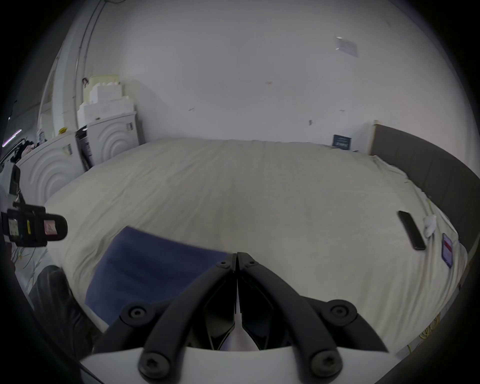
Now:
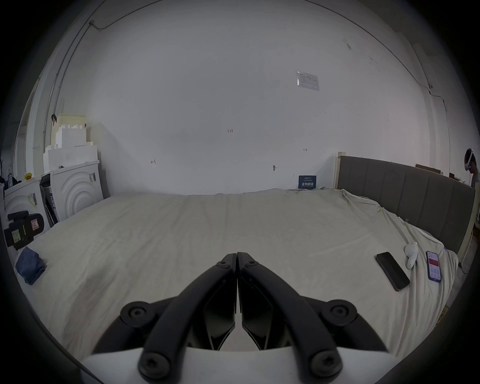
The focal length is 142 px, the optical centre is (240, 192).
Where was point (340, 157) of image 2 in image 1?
[376, 125]
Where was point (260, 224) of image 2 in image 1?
[294, 162]
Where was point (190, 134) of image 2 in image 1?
[229, 83]
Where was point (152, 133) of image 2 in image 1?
[190, 83]
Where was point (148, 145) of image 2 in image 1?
[187, 95]
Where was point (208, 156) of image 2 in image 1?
[246, 105]
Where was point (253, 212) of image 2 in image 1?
[288, 154]
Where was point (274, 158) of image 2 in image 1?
[311, 113]
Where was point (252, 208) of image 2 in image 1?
[287, 152]
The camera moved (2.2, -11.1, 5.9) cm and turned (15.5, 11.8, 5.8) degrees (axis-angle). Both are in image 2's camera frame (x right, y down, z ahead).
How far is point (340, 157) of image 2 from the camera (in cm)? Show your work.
In image 1: (376, 125)
Lens distortion: too large to triangulate
Depth by eye ≈ 100.4 cm
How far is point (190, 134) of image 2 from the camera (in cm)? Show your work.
In image 1: (229, 83)
Lens distortion: too large to triangulate
Depth by eye ≈ 98.4 cm
